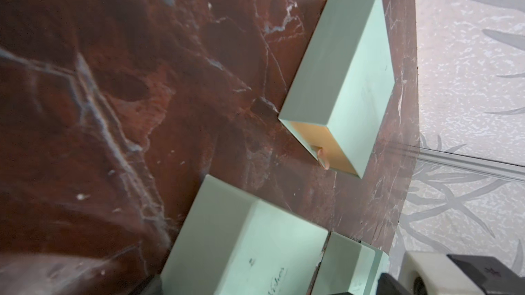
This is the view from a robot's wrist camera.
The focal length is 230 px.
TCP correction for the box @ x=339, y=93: 40 mm to the right, 58 mm up.
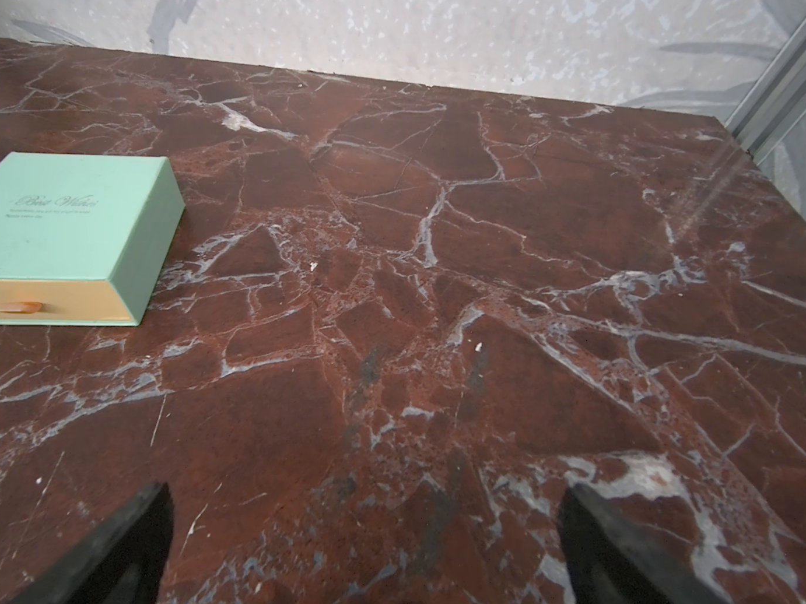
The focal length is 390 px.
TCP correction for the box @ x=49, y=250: 148 mm to the left, 15 mm up.
